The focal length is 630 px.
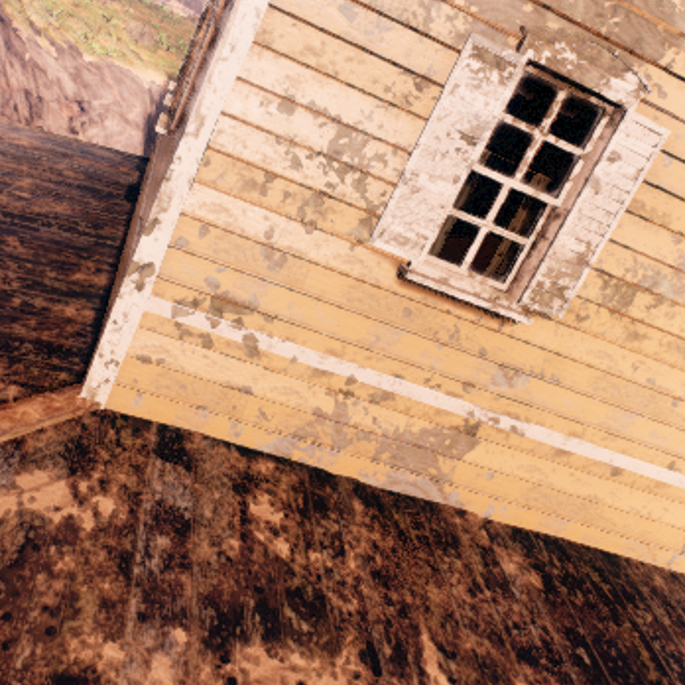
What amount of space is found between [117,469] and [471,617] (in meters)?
2.31

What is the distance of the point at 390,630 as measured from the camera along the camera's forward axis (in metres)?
3.86

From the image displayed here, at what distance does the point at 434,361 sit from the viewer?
447 centimetres

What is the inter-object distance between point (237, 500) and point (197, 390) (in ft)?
2.36

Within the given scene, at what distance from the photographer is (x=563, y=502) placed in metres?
5.34

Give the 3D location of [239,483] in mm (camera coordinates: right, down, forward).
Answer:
(-676, 848, 4133)

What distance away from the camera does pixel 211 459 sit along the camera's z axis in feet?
13.7

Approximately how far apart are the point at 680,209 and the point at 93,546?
4124mm

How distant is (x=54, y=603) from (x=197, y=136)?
2411 mm

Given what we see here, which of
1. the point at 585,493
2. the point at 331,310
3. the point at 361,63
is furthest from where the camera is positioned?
the point at 585,493

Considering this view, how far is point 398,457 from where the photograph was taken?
4.78m

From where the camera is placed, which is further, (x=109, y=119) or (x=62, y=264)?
(x=109, y=119)

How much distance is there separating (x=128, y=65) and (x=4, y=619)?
69.9 feet

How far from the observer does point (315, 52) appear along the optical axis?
3.33 m

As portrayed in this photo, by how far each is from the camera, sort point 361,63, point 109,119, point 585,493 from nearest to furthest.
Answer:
point 361,63
point 585,493
point 109,119

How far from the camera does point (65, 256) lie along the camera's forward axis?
19.0 feet

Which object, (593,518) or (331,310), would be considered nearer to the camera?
(331,310)

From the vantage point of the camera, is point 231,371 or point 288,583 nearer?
point 288,583

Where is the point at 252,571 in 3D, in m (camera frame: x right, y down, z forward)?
(-0.51, 1.20, 3.66)

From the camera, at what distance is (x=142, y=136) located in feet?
64.8

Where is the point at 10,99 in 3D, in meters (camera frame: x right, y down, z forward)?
(-9.29, -6.75, 15.77)

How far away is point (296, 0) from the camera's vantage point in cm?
318

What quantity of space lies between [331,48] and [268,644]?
3124 mm
